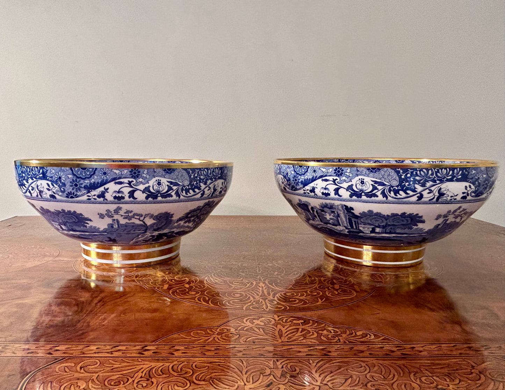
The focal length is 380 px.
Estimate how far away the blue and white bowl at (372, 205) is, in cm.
54.2
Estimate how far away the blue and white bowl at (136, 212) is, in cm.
53.4
